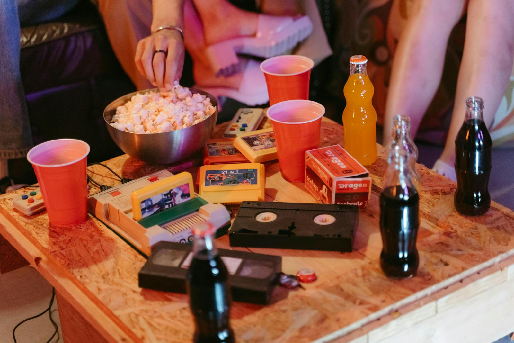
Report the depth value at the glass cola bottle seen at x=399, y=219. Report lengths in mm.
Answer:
1113 millimetres
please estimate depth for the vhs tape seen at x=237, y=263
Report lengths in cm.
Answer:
115.6 centimetres
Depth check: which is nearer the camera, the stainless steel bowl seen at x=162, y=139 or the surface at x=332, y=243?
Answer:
the surface at x=332, y=243
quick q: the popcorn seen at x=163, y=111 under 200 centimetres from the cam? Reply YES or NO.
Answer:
YES
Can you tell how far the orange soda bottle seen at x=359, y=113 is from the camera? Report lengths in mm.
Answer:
1415 millimetres
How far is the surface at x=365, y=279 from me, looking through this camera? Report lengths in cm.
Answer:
115.8 centimetres
